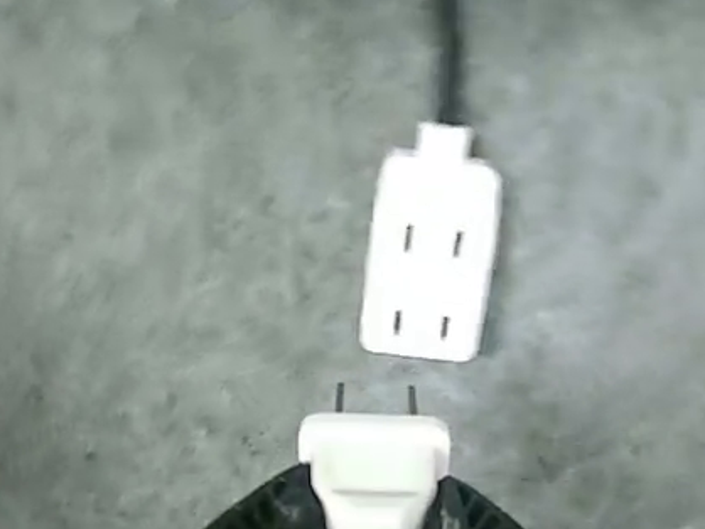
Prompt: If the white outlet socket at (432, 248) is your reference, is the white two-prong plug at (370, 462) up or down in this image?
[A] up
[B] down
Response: [B] down

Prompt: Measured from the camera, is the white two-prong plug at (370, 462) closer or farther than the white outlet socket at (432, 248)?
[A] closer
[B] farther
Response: [A] closer

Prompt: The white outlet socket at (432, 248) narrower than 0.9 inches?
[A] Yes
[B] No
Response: [B] No

